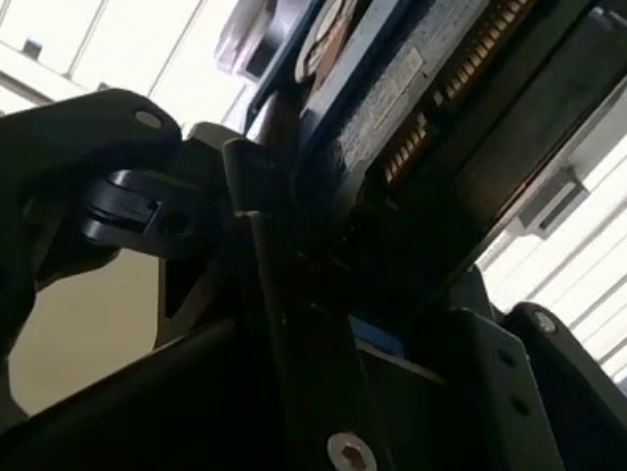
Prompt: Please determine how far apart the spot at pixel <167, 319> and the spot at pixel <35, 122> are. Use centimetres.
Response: About 4.0 cm.

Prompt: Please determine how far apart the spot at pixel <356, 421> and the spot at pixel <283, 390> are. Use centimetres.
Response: About 0.9 cm.

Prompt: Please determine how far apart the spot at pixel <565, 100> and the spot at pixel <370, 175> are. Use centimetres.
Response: About 3.3 cm.

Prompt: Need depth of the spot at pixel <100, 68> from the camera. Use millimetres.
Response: About 317 mm.

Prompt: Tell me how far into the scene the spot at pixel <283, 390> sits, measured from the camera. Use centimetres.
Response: About 7.2 cm.

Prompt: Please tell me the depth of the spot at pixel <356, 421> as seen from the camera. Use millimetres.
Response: About 73 mm.

